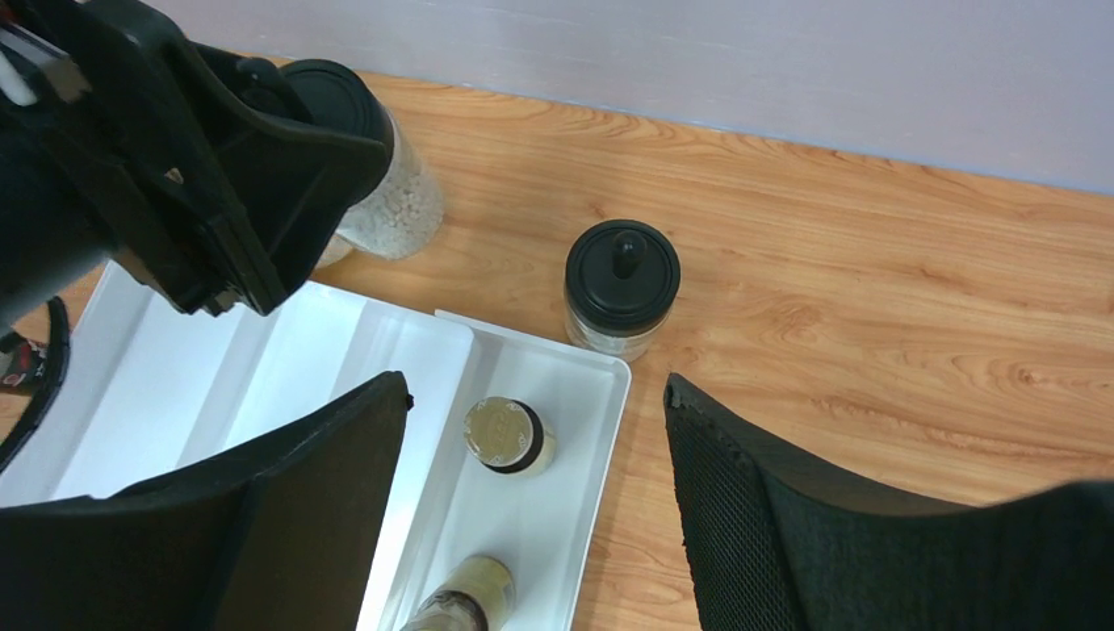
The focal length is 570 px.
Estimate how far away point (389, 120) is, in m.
0.252
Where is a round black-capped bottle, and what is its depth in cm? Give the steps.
Location: (620, 266)
Edge pixels: (566, 270), (671, 303)
Apparent span = sqrt((671 - 566)**2 + (303 - 270)**2) = 110 px
Real span ~ 5.9 cm
Depth = focal length * real span / apparent span = 570 * 5.9 / 110 = 30.6 cm
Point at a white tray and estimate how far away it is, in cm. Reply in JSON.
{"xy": [520, 519], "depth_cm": 37.2}
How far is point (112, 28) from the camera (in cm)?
11.9
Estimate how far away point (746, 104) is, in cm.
41.6
